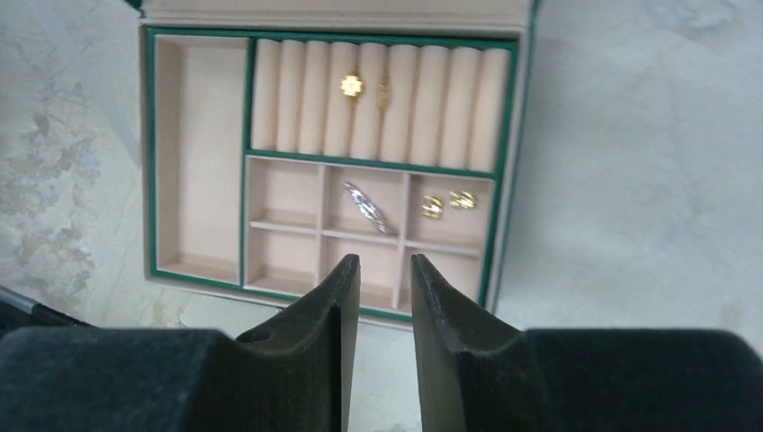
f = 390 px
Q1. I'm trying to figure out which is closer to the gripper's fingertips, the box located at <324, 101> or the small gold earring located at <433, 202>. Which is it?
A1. small gold earring

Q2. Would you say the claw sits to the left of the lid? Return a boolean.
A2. True

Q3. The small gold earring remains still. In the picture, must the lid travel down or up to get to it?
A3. down

